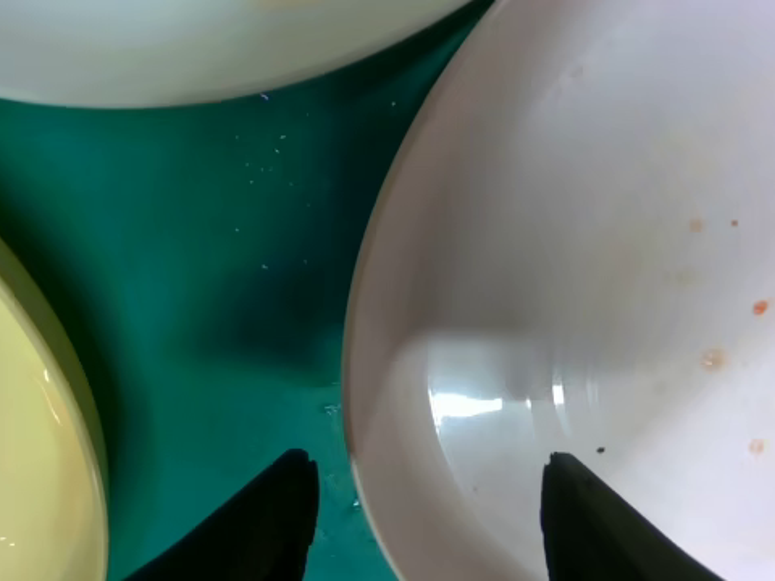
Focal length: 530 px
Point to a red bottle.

no red bottle in view

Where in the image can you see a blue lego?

blue lego not visible

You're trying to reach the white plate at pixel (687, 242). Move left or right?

right

